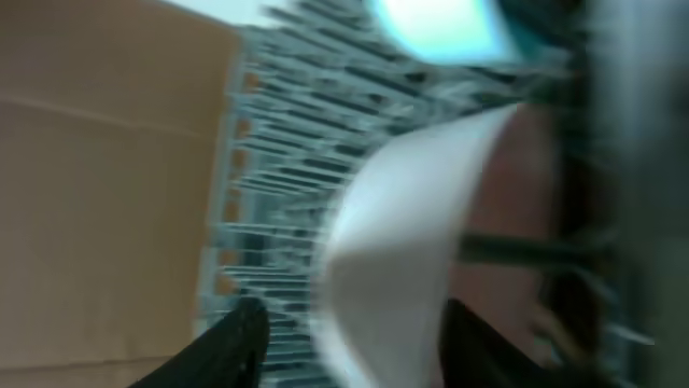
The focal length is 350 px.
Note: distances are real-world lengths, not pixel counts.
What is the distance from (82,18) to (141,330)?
51.1cm

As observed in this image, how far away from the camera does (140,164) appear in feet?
1.92

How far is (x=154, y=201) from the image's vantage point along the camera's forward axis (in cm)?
59.3

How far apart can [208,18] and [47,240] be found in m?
0.46

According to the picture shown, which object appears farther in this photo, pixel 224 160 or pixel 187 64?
pixel 187 64

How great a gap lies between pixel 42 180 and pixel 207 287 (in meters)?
0.31

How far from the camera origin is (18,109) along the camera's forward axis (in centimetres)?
50.8

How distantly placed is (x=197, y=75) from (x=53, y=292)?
416 mm

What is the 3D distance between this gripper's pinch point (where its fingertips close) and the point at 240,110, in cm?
46.8

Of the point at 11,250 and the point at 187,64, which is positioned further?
the point at 187,64

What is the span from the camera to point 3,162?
0.50 meters

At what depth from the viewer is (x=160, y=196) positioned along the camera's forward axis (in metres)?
0.60

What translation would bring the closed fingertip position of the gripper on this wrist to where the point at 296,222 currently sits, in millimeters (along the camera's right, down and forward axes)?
(-63, 1, 348)

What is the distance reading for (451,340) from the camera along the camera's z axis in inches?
3.19

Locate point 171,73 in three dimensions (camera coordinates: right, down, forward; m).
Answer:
(-0.308, -0.212, 0.609)

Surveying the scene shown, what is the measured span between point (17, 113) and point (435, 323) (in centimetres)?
67.6

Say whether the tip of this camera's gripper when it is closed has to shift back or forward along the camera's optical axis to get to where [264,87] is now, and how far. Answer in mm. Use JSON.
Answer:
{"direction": "forward", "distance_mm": 432}

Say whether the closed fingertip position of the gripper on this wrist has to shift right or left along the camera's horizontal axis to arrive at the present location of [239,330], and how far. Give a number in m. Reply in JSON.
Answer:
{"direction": "left", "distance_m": 0.022}

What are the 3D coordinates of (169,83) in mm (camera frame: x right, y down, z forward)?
(-310, -194, 607)

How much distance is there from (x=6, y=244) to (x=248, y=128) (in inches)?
15.07

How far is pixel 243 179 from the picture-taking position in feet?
1.65

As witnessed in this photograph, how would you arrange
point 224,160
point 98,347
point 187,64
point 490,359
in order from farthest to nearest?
point 187,64 > point 98,347 > point 224,160 > point 490,359

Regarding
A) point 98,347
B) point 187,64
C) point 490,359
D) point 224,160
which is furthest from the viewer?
point 187,64

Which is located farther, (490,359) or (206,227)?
(206,227)

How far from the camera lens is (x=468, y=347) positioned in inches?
2.83

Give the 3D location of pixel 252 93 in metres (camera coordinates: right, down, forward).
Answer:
(-0.140, -0.151, 0.518)

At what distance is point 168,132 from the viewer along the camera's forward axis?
606mm
